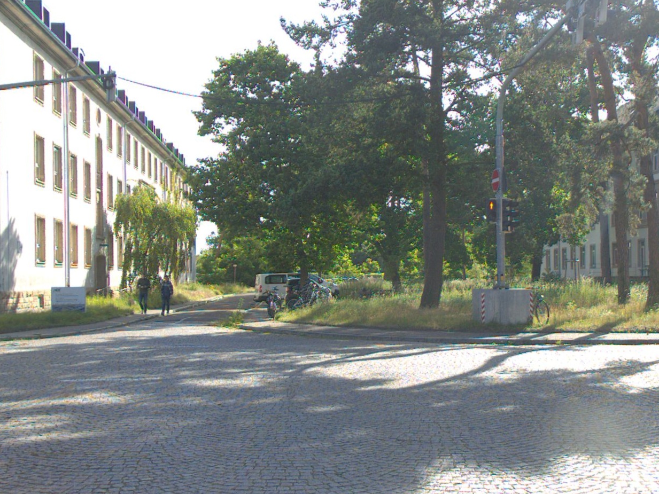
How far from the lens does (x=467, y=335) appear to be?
22.1m

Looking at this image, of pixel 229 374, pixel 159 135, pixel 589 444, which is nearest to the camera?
pixel 589 444

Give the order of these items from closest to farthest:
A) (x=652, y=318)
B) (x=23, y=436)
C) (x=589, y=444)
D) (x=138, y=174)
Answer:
1. (x=589, y=444)
2. (x=23, y=436)
3. (x=652, y=318)
4. (x=138, y=174)

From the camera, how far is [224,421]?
30.2 feet

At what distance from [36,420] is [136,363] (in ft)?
19.1

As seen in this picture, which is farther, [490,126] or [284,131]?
[284,131]

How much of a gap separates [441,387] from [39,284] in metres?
30.6

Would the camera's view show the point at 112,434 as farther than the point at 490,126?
No

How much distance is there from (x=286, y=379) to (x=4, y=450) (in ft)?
18.2

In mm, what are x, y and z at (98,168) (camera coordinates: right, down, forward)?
(-13660, -4428, 51983)

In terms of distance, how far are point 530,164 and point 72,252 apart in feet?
82.8

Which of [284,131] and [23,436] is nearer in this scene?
[23,436]

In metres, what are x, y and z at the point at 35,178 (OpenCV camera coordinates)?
(-12.91, -2.87, 38.64)

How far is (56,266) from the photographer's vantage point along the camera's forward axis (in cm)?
4163

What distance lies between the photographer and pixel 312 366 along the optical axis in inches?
584

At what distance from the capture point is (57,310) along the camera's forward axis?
34.1m

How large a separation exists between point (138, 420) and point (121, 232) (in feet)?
154

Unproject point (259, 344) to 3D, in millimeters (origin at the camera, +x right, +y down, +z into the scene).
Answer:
(-1656, 2192, 20449)

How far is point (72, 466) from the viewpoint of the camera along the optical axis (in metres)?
7.14

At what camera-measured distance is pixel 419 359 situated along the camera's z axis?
1565 centimetres

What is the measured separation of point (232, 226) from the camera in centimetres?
4207

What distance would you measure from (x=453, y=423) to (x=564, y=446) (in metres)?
1.53

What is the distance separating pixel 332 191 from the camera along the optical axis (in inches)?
1054
